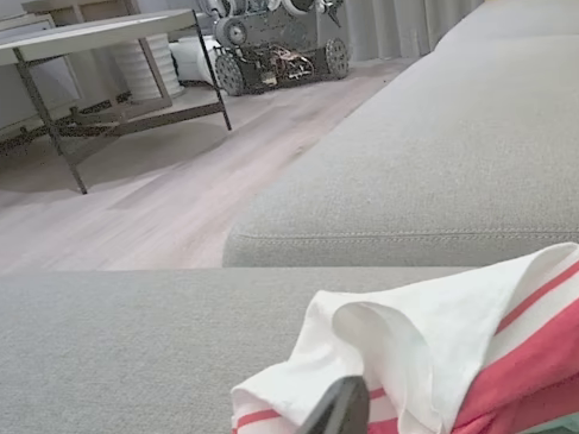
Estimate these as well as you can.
Find the distance between the garment at (548,345) and the camera. Give it in cm. Answer: 19.5 cm.
Between the spot at (136,421) and the table at (71,38), what's the distance (cm)? Answer: 203.1 cm.
Depth reading at the spot at (57,106) (cm)? Answer: 307.9 cm.
